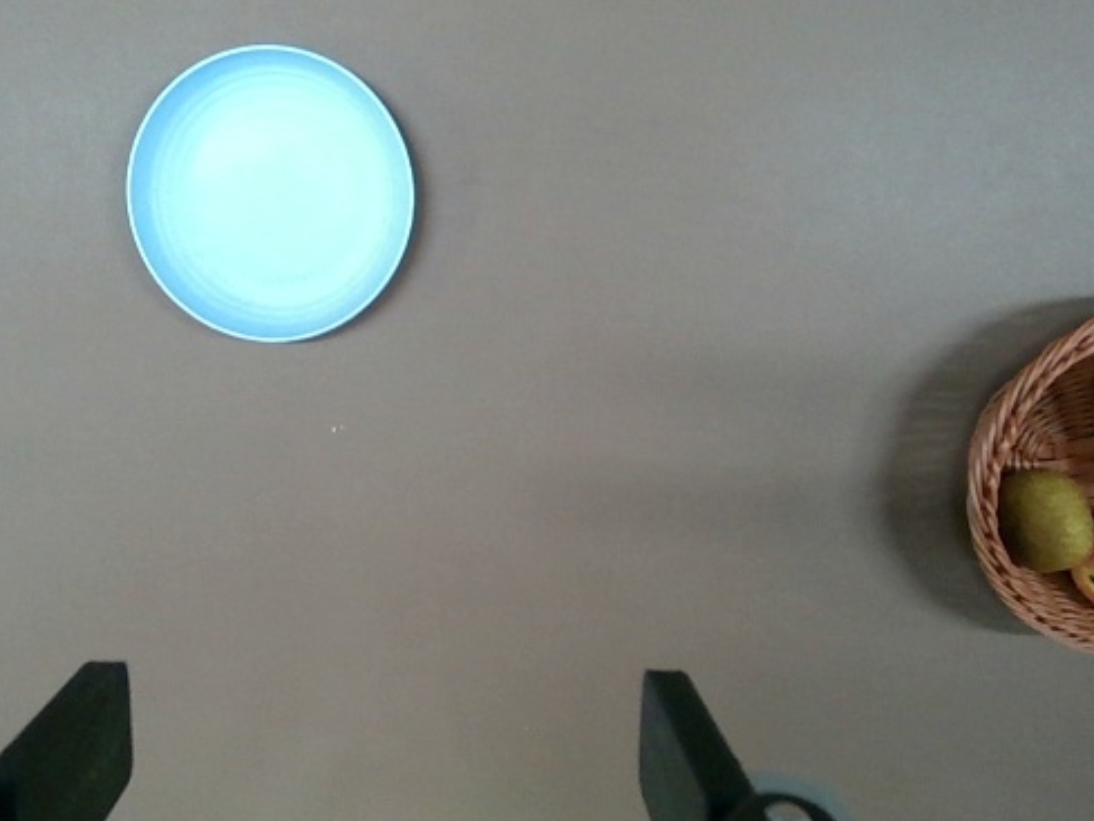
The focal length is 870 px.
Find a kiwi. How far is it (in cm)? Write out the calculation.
Pixel: (1048, 522)
Edges: (1047, 470), (1047, 571)
Span in the image = 571 - 470 = 101 px
Physical span: about 6.8 cm
Depth = focal length * physical span / span in the image = 870 * 6.8 / 101 = 58.6 cm
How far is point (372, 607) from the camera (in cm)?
66.6
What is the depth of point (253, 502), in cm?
65.5
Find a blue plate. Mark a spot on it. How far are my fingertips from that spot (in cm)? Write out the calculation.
Where the fingertips would meet: at (386, 719), depth: about 16.4 cm
Blue plate: at (271, 175), depth: about 60.7 cm
Forward = object depth - fingertip depth = 60.7 - 16.4 = 44.3 cm
Right of the fingertips: about -10.8 cm
Down from the fingertips: about -21.4 cm
Distance = sqrt(forward^2 + right^2 + down^2) = sqrt(44.3^2 + (-10.8)^2 + (-21.4)^2) = 50.4 cm
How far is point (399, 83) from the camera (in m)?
0.597
